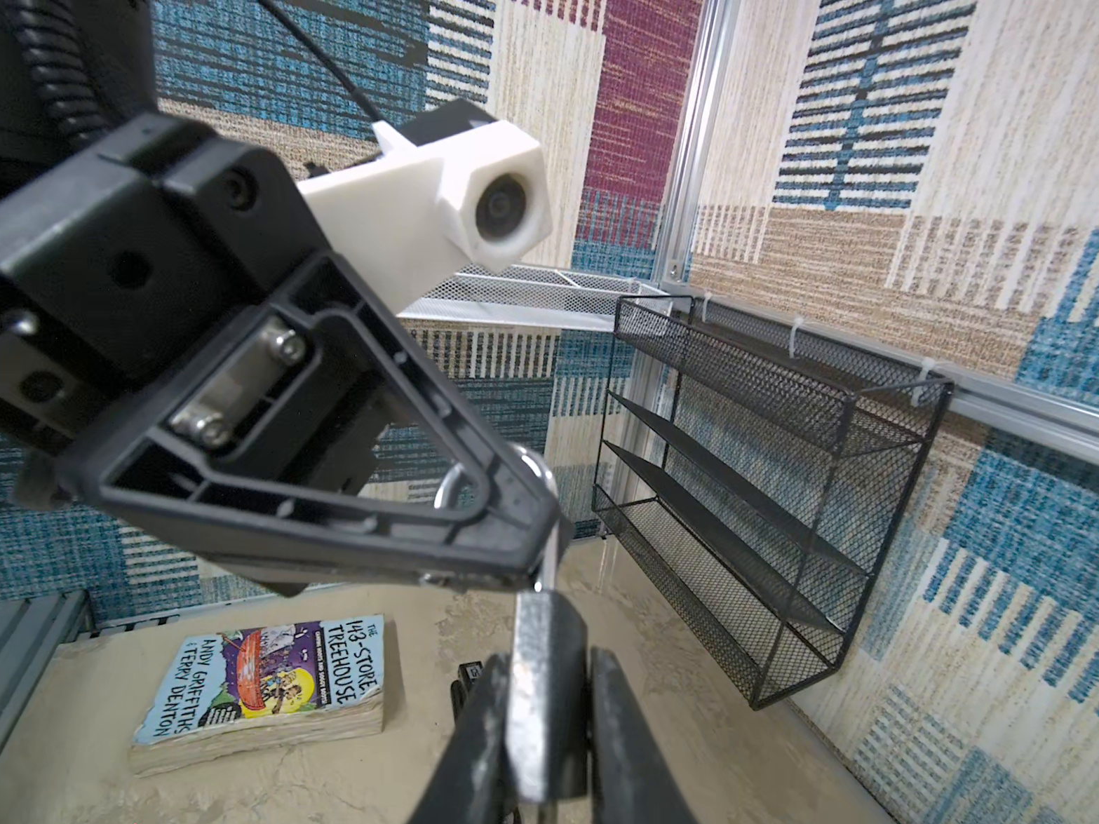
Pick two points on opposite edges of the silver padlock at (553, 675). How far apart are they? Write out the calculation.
Real size ≈ 1.3 cm
Endpoints: (509, 675), (584, 675)
Apparent size = 584 - 509 = 75 px
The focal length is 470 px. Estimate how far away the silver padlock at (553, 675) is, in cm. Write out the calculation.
Depth = focal length × real size / apparent size = 470 × 1.3 / 75 = 8.1 cm
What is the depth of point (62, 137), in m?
0.121
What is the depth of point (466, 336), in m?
0.639
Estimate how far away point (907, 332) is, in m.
0.445
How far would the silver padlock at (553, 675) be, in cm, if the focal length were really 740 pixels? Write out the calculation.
Depth = focal length × real size / apparent size = 740 × 1.3 / 75 = 12.8 cm
